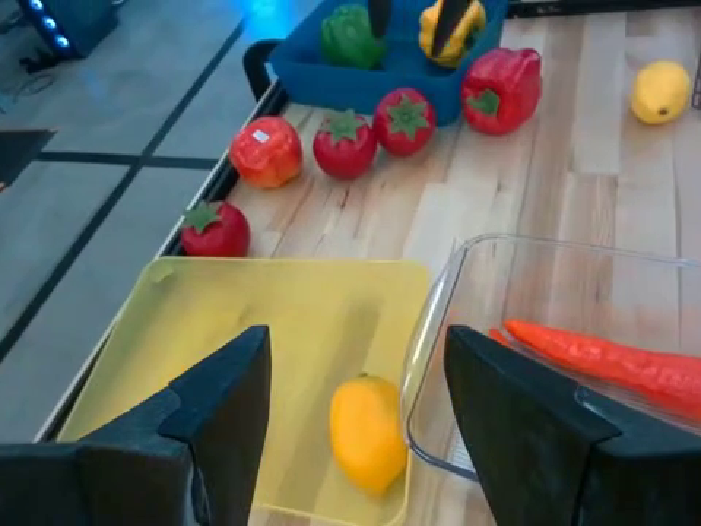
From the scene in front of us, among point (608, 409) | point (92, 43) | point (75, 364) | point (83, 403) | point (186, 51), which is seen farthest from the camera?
point (92, 43)

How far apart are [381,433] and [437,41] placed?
0.930 feet

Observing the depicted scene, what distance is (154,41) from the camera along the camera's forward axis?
9.538 ft

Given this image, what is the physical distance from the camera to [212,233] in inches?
17.33

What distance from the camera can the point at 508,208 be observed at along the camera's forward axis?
0.46m

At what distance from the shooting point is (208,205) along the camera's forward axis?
1.508 ft

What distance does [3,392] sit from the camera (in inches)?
58.69

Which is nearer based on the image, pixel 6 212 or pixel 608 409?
pixel 608 409

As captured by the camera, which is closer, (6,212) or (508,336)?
(508,336)

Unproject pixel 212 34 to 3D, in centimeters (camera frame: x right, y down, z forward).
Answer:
(-83.5, -137.8, 279.6)

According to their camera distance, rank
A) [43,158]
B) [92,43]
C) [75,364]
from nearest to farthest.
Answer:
[75,364] → [43,158] → [92,43]

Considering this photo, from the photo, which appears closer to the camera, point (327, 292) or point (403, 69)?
point (327, 292)

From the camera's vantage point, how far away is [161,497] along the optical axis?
4.8cm

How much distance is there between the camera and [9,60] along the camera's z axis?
2972mm

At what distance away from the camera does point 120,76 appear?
8.851 feet

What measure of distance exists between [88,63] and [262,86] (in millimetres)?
2870

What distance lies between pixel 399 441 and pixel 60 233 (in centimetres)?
207.4

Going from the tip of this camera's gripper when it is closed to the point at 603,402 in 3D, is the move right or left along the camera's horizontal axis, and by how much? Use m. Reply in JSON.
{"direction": "right", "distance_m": 0.035}

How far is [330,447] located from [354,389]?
0.06 m

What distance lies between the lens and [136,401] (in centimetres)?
40.7

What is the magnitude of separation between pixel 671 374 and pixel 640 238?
0.14 meters

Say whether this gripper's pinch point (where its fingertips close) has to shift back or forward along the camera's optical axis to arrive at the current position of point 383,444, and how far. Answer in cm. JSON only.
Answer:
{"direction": "forward", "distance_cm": 19.5}

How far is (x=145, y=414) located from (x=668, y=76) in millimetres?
552

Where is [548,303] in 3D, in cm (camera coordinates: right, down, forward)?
(15.9, 3.3, 39.6)

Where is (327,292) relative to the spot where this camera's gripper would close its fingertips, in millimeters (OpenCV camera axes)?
(-22, 6, 303)

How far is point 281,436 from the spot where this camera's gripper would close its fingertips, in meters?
0.29

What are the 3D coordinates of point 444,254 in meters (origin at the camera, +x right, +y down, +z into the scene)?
(0.086, -0.007, 0.444)
